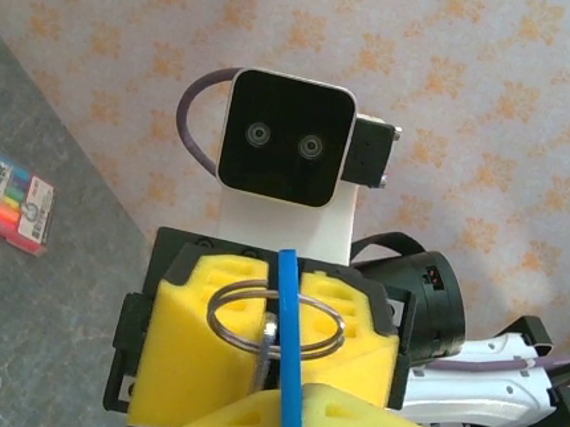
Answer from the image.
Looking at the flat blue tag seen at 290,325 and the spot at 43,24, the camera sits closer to the flat blue tag seen at 290,325.
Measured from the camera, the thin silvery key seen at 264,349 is 0.102 meters away.
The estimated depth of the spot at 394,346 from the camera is 0.122 meters.
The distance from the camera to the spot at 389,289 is 0.196 meters.
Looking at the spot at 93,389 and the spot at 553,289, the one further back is the spot at 553,289.
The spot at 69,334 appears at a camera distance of 0.567 meters.
